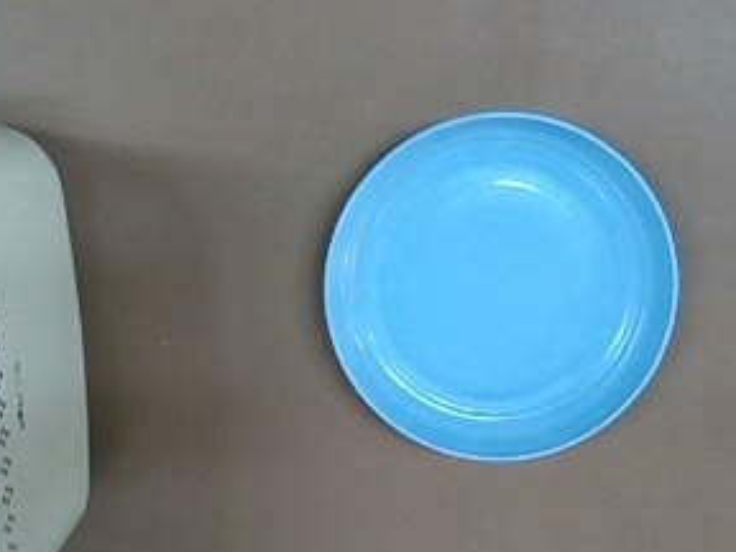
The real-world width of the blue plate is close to 0.20 m.
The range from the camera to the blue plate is 0.57 m.
